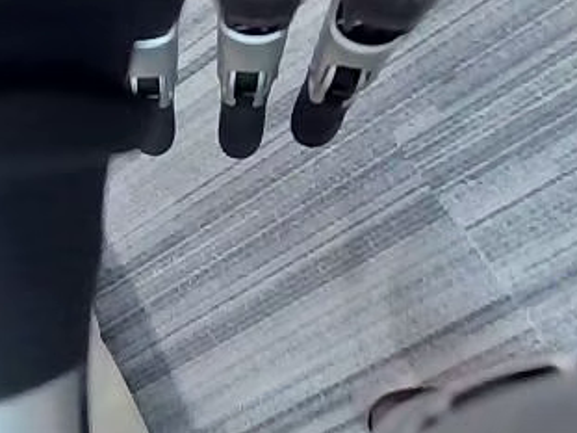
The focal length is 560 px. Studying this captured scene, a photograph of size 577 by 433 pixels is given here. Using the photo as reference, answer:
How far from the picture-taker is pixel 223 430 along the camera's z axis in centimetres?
58.3

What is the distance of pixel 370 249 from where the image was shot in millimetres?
620

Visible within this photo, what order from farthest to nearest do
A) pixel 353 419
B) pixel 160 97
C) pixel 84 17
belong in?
pixel 353 419 → pixel 160 97 → pixel 84 17

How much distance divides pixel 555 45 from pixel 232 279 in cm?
39.4

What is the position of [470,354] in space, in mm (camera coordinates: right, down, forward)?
(170, 134, 577)

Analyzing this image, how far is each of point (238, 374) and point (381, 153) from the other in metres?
0.283

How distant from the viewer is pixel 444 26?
0.673 metres

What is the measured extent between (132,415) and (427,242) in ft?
1.185

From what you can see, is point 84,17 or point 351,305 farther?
point 351,305

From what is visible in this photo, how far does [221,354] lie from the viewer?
60.9 cm

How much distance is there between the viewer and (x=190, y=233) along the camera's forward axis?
655mm

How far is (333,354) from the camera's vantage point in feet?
1.946

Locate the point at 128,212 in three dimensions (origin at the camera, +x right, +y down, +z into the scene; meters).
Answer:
(-0.196, -0.007, 0.676)

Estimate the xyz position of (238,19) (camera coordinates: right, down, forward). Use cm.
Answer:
(-1.2, -4.3, 12.9)

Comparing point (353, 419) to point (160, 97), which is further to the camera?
point (353, 419)

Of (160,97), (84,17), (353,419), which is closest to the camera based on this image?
(84,17)

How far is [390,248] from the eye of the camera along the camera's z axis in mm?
617

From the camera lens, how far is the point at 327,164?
0.653 m

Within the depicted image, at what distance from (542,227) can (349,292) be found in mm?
184

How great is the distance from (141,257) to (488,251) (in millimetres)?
368

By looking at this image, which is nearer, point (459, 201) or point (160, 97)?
point (160, 97)

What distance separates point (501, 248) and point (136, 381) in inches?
15.89

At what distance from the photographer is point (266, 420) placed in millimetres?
581
